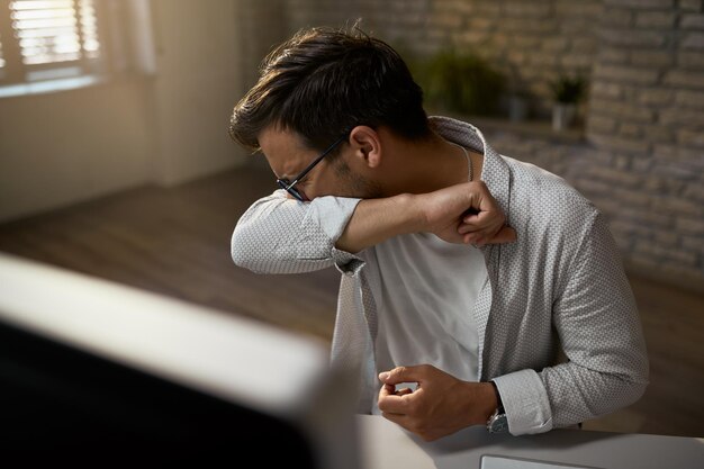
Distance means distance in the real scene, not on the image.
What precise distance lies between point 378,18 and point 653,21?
2022mm

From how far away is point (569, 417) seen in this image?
3.11 ft

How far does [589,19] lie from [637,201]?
112 cm

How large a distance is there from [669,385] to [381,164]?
1.90 meters

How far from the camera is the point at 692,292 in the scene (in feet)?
10.5

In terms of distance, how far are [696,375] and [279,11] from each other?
3.69 meters

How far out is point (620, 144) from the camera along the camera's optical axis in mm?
3340

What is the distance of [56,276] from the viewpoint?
21 cm

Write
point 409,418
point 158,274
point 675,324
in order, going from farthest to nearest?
point 158,274 > point 675,324 > point 409,418

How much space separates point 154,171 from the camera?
4.81m

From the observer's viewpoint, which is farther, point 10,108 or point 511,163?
point 10,108

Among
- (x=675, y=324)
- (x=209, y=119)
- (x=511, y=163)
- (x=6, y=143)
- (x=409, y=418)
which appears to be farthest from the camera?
(x=209, y=119)

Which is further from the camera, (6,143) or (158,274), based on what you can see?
(6,143)

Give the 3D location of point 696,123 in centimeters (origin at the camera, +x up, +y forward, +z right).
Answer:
(50, 310, 153)

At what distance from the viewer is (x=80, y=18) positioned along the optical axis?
13.8ft

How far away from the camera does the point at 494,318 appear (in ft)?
3.39

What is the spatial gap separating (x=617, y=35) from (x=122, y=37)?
298cm

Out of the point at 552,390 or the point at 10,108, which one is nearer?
the point at 552,390

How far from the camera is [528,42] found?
4023mm

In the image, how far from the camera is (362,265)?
3.44 feet

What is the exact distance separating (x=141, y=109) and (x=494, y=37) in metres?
2.37

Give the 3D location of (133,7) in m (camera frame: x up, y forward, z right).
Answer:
(1.45, 4.43, -1.39)

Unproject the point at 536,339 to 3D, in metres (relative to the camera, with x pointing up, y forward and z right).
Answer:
(-0.16, 1.05, 0.28)
